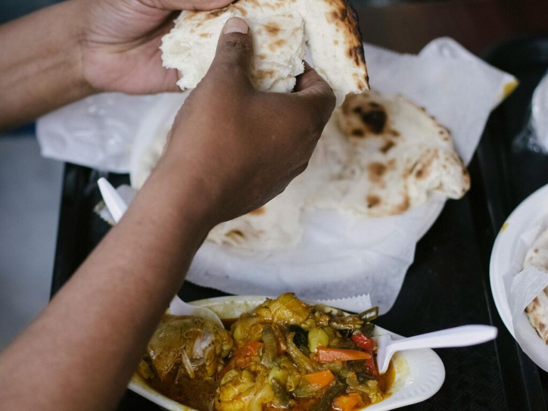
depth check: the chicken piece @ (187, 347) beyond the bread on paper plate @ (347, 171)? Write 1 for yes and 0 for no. 0
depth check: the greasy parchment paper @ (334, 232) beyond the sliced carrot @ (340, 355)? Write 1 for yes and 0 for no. 1
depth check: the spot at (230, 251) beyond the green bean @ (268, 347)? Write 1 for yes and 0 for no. 1
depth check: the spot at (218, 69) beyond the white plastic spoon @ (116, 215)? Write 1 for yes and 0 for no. 0
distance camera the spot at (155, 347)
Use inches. 20.4 in
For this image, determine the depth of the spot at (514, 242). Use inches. 23.0 in
